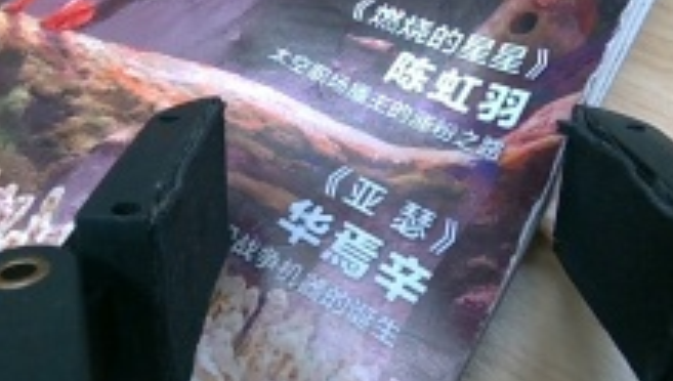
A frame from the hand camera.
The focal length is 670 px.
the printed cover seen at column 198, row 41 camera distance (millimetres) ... 121
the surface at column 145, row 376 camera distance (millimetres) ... 75
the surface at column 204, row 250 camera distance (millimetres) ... 85
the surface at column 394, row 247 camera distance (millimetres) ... 96
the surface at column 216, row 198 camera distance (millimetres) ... 92
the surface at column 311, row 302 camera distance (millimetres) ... 94
